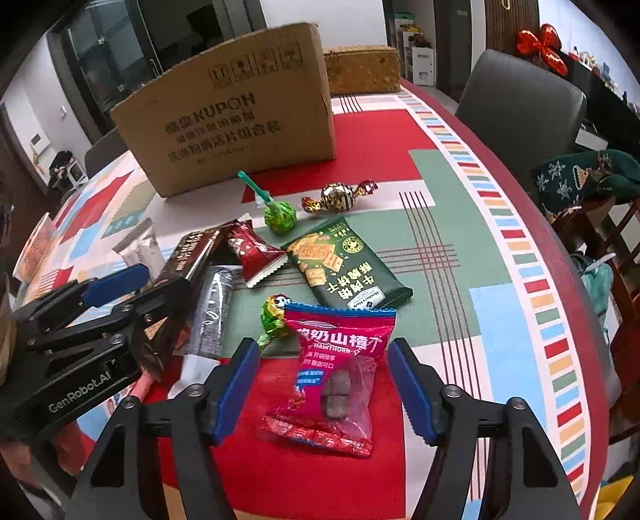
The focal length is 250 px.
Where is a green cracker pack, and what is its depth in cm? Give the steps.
Location: (344, 264)
Edge pixels: (317, 300), (371, 249)
Span in the image = √((371 − 317)² + (300 − 249)²) = 74 px
True span ≈ 4.8 cm
Distance from the camera = focal length × true span ÷ span in the image = 250 × 4.8 ÷ 74 = 16.2 cm
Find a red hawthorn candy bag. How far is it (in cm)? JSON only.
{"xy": [340, 360], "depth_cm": 10.6}
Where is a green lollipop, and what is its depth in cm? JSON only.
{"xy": [280, 214], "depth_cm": 17.9}
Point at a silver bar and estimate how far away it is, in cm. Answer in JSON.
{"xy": [214, 308], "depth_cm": 15.2}
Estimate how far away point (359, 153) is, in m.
0.242
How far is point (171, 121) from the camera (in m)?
0.178
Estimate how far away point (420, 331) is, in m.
0.136
